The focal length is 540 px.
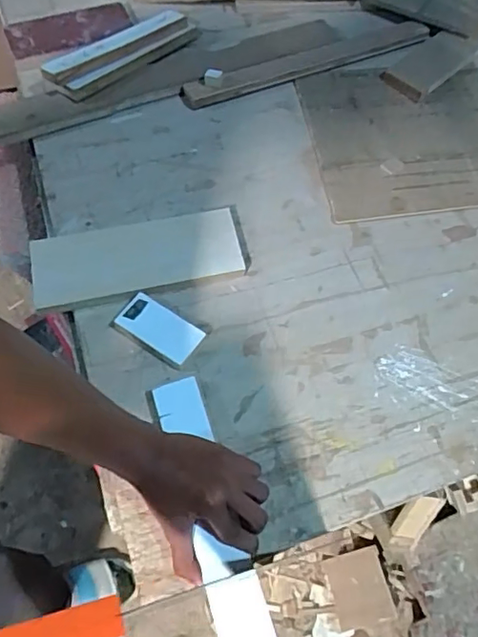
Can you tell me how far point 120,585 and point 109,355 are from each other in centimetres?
68.8

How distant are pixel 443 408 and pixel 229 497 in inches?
10.36

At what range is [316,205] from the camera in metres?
0.725

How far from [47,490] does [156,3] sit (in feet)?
3.349

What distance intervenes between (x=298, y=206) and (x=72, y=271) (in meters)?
0.301

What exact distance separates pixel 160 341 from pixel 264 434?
0.154 m

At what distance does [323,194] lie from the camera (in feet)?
2.402

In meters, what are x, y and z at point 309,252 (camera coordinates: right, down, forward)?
(0.091, -0.085, 0.691)

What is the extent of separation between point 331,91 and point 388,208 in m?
0.232

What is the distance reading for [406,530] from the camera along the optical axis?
104.1 cm

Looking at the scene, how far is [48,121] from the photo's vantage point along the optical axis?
74.3cm

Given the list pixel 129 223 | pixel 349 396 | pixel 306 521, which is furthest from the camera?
pixel 129 223

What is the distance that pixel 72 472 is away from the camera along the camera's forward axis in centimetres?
126.7

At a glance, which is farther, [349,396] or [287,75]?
[287,75]

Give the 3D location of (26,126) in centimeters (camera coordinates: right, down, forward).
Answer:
(-28.8, -26.0, 73.5)

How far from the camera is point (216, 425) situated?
0.587 metres

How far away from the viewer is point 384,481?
0.561 meters

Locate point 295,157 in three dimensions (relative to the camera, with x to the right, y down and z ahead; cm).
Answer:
(7.9, -22.7, 75.1)

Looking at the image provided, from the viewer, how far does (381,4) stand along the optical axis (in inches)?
35.32

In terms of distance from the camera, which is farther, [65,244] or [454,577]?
[454,577]

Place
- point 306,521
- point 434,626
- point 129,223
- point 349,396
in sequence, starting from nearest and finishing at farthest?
1. point 306,521
2. point 349,396
3. point 129,223
4. point 434,626

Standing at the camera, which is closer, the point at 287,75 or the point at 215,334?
the point at 215,334

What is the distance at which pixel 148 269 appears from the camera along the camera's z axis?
645mm
